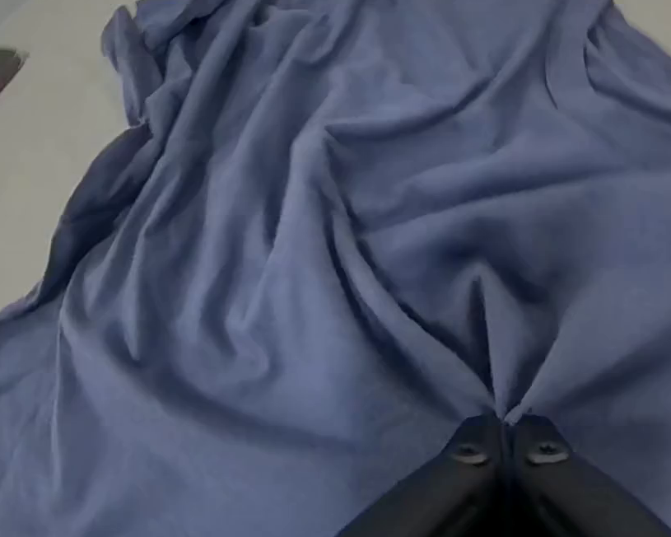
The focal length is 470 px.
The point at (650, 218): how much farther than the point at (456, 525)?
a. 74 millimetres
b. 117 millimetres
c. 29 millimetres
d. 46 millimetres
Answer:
d.
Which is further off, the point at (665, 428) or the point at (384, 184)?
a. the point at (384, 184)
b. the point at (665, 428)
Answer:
a.
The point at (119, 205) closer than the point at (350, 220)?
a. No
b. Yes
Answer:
a.
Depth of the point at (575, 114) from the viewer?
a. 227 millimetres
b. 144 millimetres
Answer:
b.
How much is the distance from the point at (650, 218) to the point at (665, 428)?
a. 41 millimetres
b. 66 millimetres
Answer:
b.
